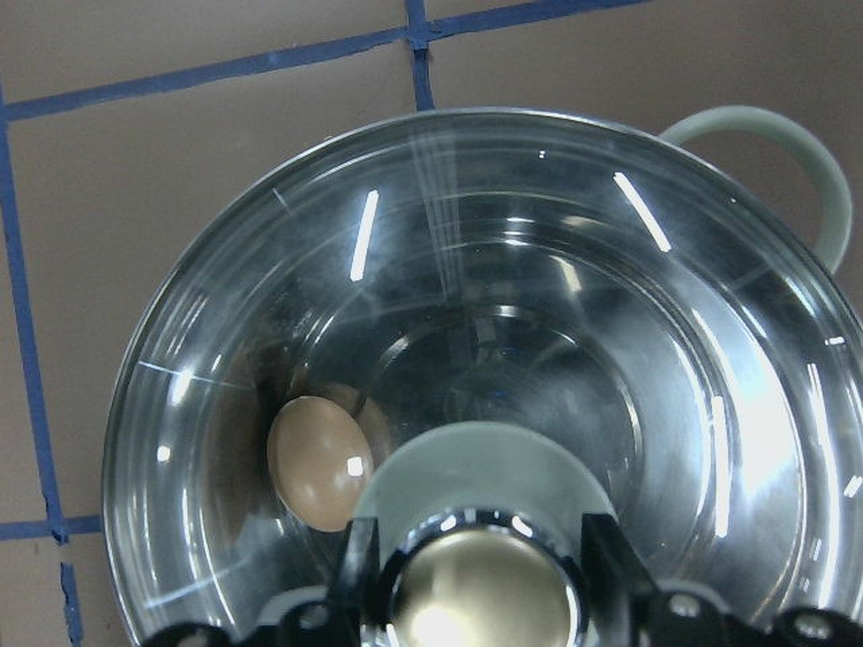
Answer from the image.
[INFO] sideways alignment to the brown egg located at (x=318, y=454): Left: 61 mm.
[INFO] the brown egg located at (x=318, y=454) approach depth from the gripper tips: 103 mm.
